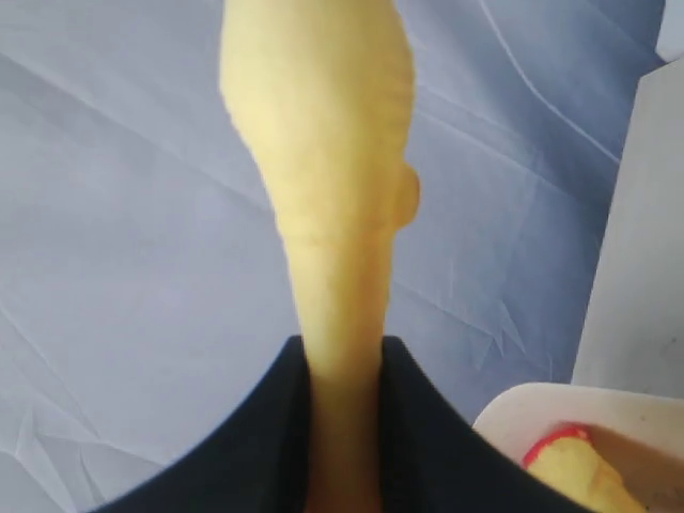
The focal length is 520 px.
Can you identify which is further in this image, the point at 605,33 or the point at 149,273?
the point at 605,33

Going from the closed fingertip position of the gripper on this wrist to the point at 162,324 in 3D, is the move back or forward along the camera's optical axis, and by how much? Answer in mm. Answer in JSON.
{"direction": "forward", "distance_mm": 330}

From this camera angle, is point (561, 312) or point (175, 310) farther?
point (561, 312)

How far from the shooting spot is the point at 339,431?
0.10 metres

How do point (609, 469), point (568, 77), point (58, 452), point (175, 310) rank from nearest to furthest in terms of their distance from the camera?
point (609, 469), point (58, 452), point (175, 310), point (568, 77)

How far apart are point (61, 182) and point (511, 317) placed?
498 millimetres

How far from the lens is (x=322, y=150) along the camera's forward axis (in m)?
0.09

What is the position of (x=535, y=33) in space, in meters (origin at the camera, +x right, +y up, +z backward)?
(0.273, 0.277, -0.740)

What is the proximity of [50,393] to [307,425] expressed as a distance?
0.39m

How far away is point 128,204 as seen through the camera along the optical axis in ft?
1.48

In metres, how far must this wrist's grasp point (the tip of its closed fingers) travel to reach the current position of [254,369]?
0.38

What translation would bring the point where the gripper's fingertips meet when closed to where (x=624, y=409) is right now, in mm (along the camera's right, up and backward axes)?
(161, -69, -184)

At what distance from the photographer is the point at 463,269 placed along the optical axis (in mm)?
615

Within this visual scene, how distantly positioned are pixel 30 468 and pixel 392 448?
40.4cm

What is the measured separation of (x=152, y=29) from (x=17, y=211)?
198 mm

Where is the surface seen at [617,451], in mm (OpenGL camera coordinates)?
(186, -147, -358)

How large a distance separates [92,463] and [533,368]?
0.48 m

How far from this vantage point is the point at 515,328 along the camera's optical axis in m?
0.63

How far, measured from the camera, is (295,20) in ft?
0.29

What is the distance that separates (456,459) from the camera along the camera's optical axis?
0.07 m

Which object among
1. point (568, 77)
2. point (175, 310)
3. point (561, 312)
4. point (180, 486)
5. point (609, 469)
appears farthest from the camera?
point (568, 77)

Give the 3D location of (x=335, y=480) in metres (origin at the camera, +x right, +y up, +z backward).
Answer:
(-0.001, -0.047, -0.102)

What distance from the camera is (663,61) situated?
65.8cm

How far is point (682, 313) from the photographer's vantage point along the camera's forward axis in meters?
0.45

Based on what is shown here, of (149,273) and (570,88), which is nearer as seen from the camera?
(149,273)

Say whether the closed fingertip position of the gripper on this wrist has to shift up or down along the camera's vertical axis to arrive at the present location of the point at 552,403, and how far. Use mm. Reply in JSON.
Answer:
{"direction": "down", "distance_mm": 80}

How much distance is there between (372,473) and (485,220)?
56.8 centimetres
